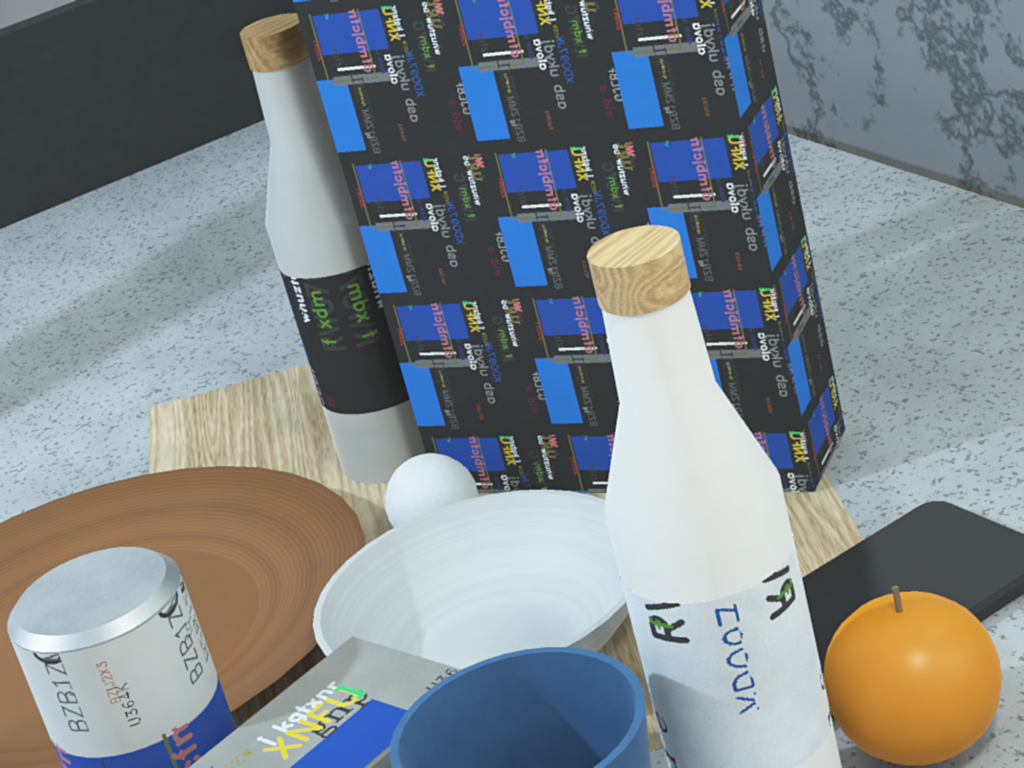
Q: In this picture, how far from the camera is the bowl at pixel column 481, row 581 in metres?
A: ~0.977 meters.
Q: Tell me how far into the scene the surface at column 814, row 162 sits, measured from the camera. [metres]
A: ~1.334 meters.
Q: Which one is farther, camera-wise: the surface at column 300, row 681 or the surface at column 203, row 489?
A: The surface at column 203, row 489.
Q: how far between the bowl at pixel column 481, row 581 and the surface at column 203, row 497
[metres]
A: ~0.191 meters.
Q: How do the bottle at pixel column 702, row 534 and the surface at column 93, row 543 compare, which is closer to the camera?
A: The bottle at pixel column 702, row 534.
